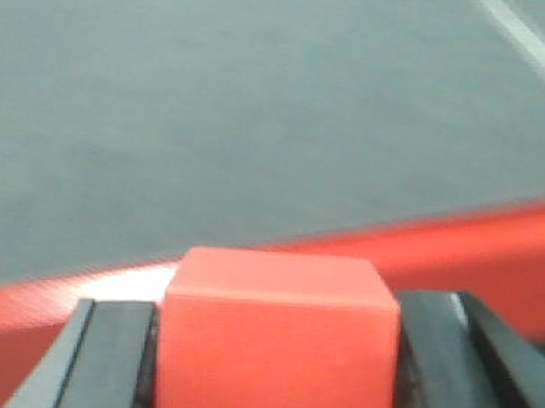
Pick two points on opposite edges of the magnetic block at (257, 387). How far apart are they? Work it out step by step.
Real size ≈ 3.0 cm
Opposite edges: (157, 382), (392, 395)
Apparent size = √((392 - 157)² + (395 - 382)²) = 235 px
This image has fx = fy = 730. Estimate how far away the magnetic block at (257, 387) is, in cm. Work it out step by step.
Depth = focal length · real size / apparent size = 730 · 3.0 / 235 = 9.3 cm
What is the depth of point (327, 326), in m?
0.10
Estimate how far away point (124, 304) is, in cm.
10.2
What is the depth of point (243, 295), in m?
0.10
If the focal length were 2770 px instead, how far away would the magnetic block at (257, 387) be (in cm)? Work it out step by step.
Depth = focal length · real size / apparent size = 2770 · 3.0 / 235 = 35.4 cm
